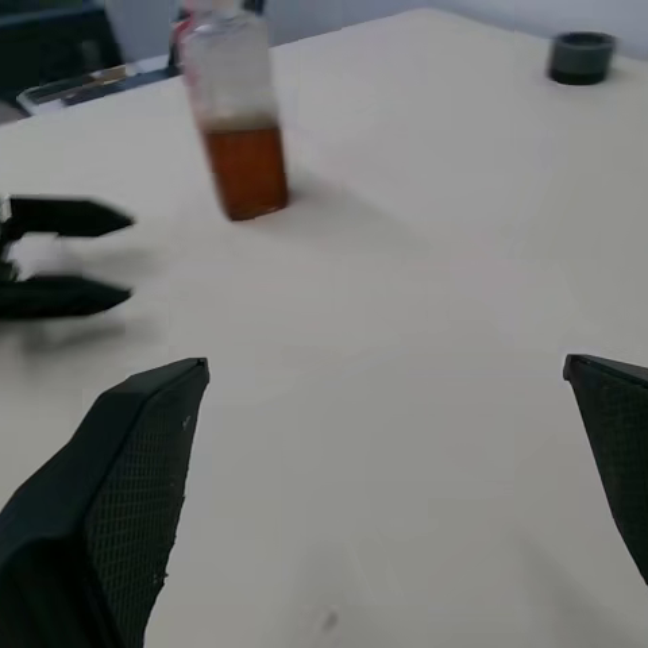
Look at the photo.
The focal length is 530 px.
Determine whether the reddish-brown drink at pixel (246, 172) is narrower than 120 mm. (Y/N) Y
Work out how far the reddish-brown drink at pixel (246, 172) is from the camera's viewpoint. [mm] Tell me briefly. Its depth is about 397 mm.
